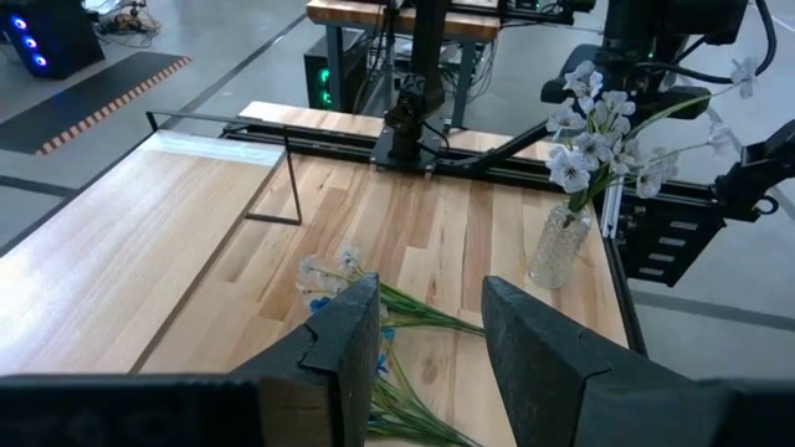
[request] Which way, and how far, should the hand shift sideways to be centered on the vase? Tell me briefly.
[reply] Maybe 0.201 m right.
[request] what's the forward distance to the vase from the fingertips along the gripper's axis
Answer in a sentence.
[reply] It's 0.385 m.
